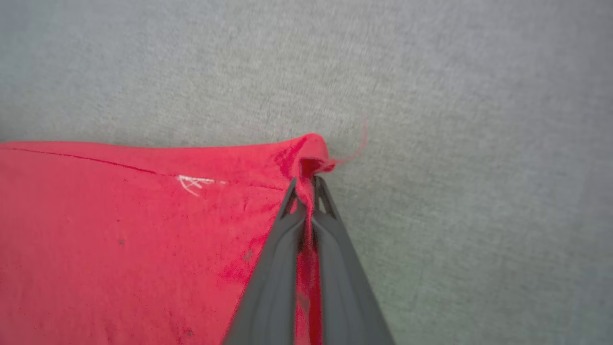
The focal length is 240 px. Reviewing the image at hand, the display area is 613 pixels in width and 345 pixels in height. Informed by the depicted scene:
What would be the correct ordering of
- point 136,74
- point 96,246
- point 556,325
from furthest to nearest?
point 136,74
point 96,246
point 556,325

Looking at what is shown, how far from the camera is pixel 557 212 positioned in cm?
11.2

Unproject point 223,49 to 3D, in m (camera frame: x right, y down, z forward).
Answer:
(-0.056, -0.083, 0.157)

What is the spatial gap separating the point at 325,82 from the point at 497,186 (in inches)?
4.30

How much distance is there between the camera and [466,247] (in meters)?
0.12

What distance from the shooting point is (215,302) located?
117 mm

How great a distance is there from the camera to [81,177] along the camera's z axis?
0.15 m

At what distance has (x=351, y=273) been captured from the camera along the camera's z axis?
63mm

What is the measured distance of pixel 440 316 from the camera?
0.369ft

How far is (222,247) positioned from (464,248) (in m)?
0.12

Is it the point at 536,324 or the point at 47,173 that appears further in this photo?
the point at 47,173

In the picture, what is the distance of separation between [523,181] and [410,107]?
0.227ft

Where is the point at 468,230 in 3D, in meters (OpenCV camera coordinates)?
(0.082, 0.030, 0.116)

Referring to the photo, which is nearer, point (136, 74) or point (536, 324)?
point (536, 324)

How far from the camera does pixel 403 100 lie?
13.2cm

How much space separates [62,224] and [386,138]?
0.692ft

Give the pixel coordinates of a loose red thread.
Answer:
[365,138]

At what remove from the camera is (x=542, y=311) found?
106mm
